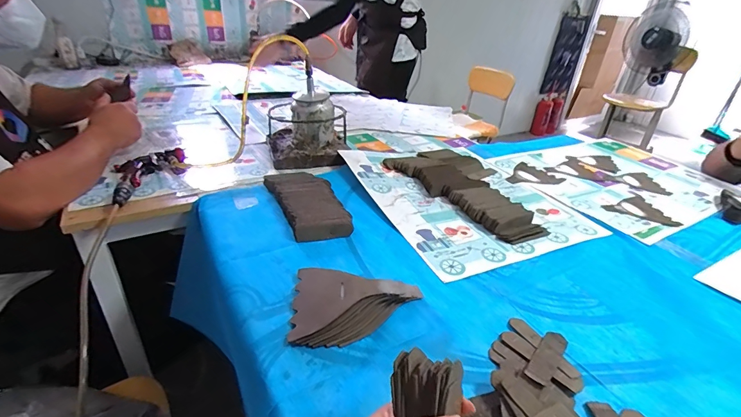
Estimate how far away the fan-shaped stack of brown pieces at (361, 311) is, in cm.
47.9
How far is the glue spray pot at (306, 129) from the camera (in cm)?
89.0
